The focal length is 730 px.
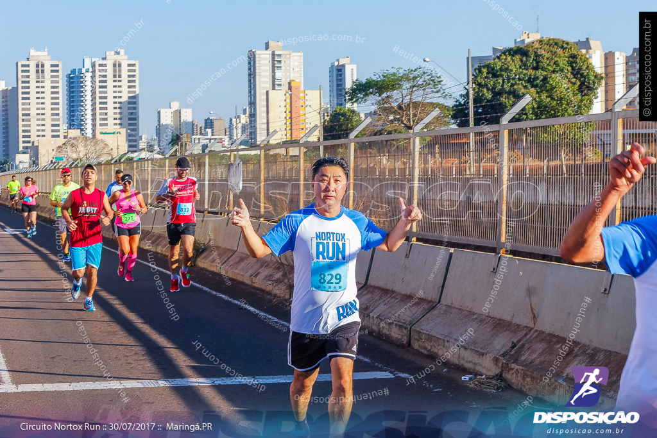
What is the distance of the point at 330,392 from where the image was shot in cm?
664

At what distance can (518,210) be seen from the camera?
834cm

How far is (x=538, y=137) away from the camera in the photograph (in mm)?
8078

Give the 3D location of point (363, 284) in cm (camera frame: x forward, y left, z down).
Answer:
(1045, -50, 93)

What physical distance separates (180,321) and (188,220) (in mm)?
3207

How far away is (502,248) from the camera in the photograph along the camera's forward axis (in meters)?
8.52

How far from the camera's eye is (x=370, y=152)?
1138 cm

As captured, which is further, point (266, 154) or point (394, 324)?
point (266, 154)

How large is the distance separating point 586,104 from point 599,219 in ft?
175

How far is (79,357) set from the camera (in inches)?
308

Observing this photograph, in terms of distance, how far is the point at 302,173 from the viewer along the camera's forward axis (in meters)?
13.8

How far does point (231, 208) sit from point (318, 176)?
12.0 meters

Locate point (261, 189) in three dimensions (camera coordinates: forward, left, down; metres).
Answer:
(15.82, 1.45, -0.64)

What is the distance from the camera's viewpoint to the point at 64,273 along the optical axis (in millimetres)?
15094

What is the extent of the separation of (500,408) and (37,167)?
51.5 metres

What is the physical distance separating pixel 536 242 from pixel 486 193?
0.94m

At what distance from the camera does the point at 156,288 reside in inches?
513

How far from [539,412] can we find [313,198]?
7.60 metres

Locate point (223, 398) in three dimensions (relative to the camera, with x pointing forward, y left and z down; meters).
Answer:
(6.37, 0.91, 1.56)

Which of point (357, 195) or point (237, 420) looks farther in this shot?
point (357, 195)

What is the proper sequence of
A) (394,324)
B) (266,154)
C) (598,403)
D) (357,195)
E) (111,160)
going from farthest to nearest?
1. (111,160)
2. (266,154)
3. (357,195)
4. (394,324)
5. (598,403)

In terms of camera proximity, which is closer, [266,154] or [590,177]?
[590,177]

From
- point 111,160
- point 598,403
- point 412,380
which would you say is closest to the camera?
point 598,403
